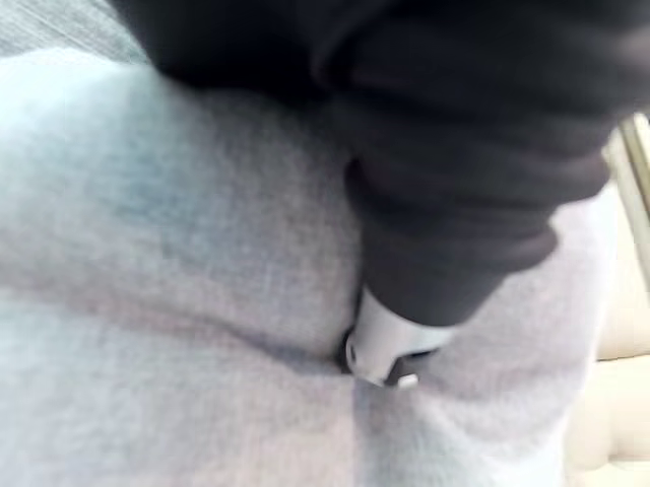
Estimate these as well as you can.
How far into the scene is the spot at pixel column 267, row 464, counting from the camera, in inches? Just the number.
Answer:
3.5
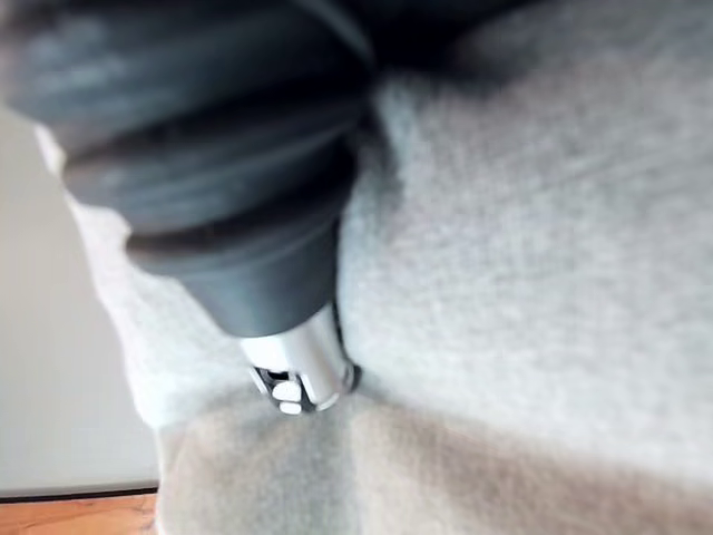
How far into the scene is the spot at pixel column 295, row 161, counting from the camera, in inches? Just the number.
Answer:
2.4
